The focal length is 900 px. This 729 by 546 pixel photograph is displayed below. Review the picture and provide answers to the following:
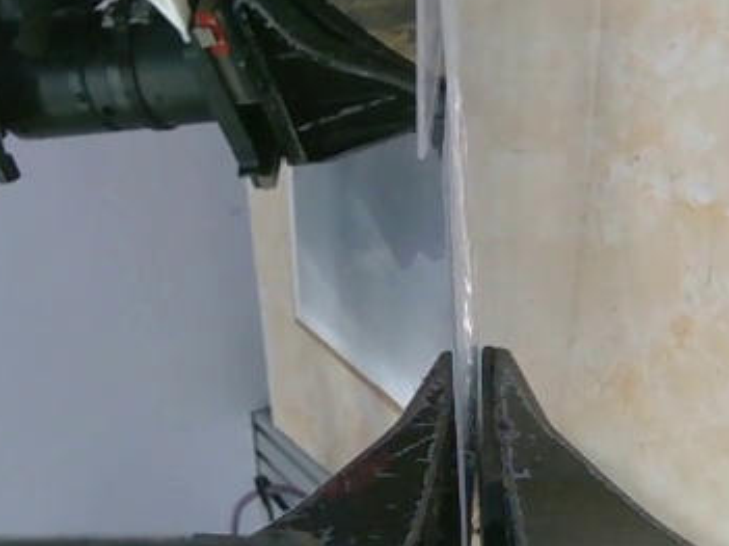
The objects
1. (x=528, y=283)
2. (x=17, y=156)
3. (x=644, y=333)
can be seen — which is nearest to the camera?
(x=644, y=333)

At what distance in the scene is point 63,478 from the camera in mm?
908

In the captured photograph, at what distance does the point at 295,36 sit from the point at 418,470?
1.066 feet

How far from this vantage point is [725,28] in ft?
0.989

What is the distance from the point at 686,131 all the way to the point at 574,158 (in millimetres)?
74

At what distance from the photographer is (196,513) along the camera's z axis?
38.03 inches

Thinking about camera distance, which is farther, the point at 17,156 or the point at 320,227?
the point at 17,156

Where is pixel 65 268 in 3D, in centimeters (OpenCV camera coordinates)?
(-27.0, -0.5, 87.8)

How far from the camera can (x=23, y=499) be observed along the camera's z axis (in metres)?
0.896

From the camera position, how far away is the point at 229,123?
0.407 meters

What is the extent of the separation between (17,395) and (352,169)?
438 millimetres

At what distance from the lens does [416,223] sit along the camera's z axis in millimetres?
546

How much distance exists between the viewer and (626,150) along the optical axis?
362 millimetres

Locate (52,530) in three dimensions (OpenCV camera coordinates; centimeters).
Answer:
(-28.9, 24.3, 91.1)

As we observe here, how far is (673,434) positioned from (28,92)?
0.321 meters

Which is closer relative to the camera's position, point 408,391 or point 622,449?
point 622,449

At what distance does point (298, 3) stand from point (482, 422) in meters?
0.323

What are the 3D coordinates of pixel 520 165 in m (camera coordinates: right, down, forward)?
(0.077, -0.052, 0.430)

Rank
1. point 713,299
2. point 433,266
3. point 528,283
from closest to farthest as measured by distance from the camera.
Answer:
point 713,299 < point 528,283 < point 433,266

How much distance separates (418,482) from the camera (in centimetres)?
9.0

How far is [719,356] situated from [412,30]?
0.270 meters

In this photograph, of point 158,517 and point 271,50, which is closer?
point 271,50

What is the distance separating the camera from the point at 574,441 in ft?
1.420
